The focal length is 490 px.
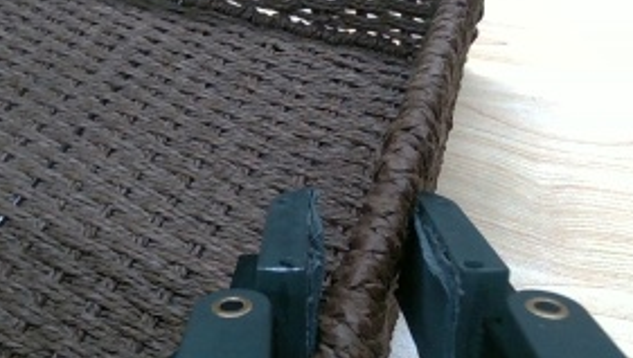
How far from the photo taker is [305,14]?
273 mm

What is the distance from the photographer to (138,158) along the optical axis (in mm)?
229

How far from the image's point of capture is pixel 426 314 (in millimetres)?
82

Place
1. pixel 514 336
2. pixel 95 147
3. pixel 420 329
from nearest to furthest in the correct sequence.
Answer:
pixel 514 336 → pixel 420 329 → pixel 95 147

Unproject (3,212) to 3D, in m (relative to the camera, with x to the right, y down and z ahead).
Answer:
(-0.136, 0.015, 0.211)

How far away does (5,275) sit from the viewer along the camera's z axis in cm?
19.1

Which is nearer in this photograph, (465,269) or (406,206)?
(465,269)

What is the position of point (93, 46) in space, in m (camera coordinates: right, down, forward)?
(-0.127, -0.075, 0.280)

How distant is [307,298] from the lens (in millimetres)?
76

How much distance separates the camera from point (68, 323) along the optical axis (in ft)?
0.581

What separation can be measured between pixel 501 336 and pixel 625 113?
245 millimetres

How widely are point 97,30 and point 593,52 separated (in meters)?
0.293

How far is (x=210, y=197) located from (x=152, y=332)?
63 millimetres

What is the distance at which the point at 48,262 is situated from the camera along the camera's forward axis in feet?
0.637

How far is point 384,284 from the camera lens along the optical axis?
8.6 cm

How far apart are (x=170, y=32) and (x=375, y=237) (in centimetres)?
23.6

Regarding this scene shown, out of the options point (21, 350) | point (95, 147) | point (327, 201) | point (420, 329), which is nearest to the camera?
point (420, 329)

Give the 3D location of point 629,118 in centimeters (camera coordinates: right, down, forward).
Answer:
(16.6, -3.2, 25.9)

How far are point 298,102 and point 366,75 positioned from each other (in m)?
0.038

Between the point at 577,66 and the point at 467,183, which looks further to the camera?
the point at 577,66

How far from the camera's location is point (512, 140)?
0.833 feet

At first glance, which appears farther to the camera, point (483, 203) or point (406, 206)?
point (483, 203)

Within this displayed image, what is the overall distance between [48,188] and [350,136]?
139 mm
